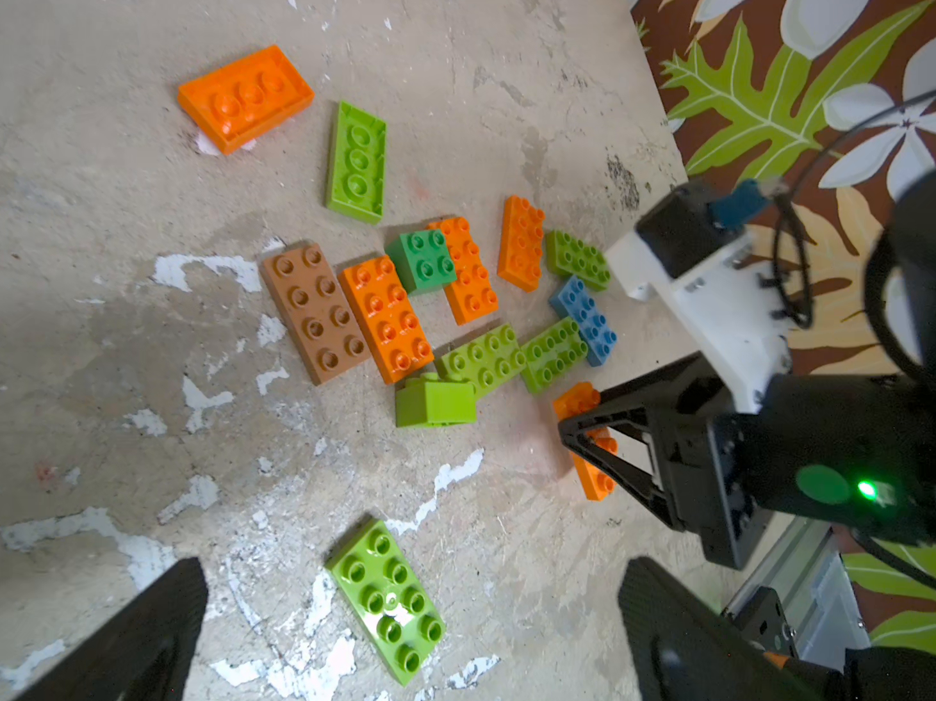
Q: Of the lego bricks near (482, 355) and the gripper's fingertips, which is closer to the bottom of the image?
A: The gripper's fingertips are nearer the bottom of the image than the lego bricks near (482, 355).
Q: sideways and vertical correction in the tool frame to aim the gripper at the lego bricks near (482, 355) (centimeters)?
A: To line the gripper up with the lego bricks near (482, 355) in its own frame, it should move 4.0 centimeters to the right and 4.1 centimeters down.
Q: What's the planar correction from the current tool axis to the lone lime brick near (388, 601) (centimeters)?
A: The gripper should go 1.4 centimeters to the left and 10.7 centimeters down.
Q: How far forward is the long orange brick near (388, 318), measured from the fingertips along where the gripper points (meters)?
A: The long orange brick near (388, 318): 0.157 meters.
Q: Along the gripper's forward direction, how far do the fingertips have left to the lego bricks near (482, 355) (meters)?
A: 0.172 meters more.
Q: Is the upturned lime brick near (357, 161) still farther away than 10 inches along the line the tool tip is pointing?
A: no
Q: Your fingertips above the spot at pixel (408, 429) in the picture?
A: No.
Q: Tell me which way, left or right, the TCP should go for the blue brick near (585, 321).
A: Hmm, right.
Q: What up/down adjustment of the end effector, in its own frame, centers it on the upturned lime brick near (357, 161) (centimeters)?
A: Shift 6.1 centimeters up.
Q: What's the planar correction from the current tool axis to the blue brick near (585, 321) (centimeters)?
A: The sideways and vertical offset from the gripper's axis to the blue brick near (585, 321) is 13.1 centimeters to the right and 5.2 centimeters down.
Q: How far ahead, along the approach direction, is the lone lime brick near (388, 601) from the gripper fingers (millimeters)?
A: About 67 millimeters.
